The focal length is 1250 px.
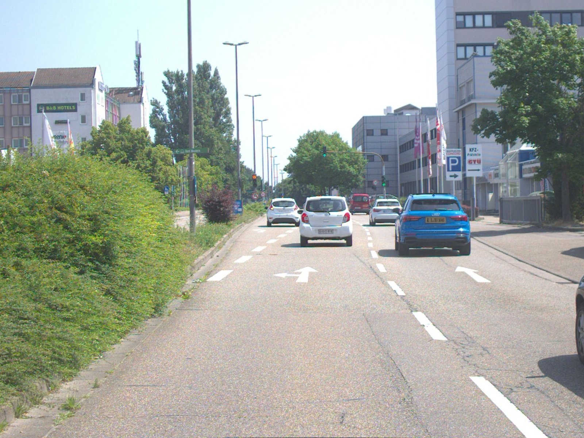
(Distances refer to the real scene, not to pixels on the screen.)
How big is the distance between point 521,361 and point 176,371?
3222 millimetres

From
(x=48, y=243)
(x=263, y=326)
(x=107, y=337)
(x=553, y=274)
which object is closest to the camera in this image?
(x=107, y=337)

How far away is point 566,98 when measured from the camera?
149ft

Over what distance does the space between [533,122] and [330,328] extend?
106ft

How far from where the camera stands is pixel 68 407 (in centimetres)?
879

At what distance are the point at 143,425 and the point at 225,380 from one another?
2.11 metres

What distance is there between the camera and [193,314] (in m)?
16.0

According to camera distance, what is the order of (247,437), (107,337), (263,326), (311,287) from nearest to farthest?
(247,437) < (107,337) < (263,326) < (311,287)

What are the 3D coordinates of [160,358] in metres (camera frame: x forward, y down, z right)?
(11.78, 1.30, -1.24)

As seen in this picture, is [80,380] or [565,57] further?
[565,57]

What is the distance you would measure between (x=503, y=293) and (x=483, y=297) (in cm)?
86

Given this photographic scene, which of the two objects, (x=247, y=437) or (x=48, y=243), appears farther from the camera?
(x=48, y=243)

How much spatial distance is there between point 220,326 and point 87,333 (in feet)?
14.7

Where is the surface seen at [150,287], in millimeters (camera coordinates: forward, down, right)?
(13272, 719, -1499)

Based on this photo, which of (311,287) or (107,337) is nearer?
(107,337)

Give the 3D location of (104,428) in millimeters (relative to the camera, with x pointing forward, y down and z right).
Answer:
(8161, 1357, -1217)

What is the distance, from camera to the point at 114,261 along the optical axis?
12.4 meters

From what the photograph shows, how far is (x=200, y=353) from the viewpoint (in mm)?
12060

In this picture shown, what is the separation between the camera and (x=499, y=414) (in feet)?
28.9

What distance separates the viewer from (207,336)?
44.5 feet

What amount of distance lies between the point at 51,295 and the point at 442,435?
359 cm

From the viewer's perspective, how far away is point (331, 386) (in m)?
10.1

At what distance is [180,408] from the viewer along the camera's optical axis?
29.4 ft
